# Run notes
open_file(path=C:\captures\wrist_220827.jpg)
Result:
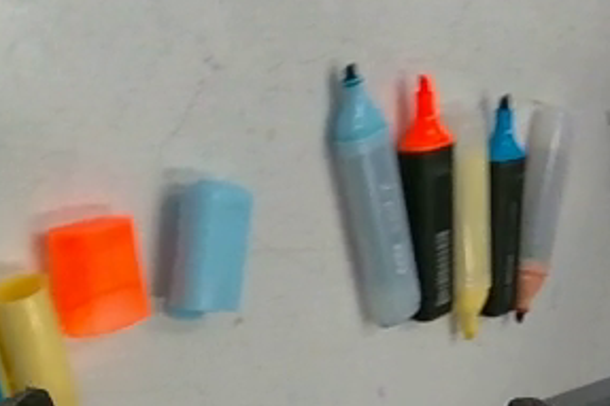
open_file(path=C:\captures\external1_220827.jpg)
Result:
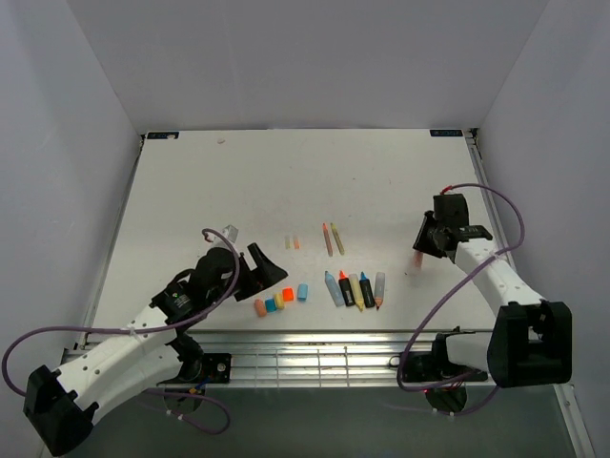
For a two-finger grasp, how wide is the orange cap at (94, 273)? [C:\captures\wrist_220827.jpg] About 3 cm.
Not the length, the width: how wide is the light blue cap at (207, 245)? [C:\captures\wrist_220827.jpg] It's about 2 cm across.
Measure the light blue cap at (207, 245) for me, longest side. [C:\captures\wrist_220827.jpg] 4 cm, roughly.
